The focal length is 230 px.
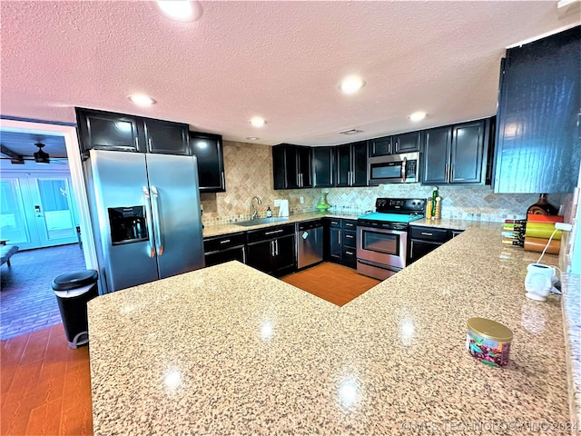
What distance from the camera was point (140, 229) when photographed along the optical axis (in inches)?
88.0

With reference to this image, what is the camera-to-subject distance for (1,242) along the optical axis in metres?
4.71

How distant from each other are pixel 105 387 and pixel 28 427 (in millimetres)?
1718

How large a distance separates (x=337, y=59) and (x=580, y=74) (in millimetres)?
1121

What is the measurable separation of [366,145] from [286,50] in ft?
9.50

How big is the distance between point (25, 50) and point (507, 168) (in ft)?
8.42

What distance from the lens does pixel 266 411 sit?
0.55 metres

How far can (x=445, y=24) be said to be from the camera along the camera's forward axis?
42.0 inches

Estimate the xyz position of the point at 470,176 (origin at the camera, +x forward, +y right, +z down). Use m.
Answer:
(2.86, 2.22, -0.51)

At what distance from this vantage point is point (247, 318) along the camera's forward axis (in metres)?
0.97

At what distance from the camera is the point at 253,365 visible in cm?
71

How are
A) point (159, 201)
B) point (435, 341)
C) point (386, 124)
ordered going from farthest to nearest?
point (386, 124)
point (159, 201)
point (435, 341)

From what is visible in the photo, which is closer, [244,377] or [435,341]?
[244,377]

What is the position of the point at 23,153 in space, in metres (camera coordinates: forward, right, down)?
(5.03, -5.79, -1.39)

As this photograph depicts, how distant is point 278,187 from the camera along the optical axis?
4.20 meters

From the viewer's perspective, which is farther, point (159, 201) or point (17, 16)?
point (159, 201)

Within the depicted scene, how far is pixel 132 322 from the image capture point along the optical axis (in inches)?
38.7

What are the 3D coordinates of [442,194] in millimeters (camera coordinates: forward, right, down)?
(3418, 2236, -340)

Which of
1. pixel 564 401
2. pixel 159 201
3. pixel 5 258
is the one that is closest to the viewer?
pixel 564 401

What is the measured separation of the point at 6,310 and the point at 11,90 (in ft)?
9.90

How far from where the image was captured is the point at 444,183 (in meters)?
3.06

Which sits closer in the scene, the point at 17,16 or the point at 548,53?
the point at 17,16

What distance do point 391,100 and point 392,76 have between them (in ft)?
1.55
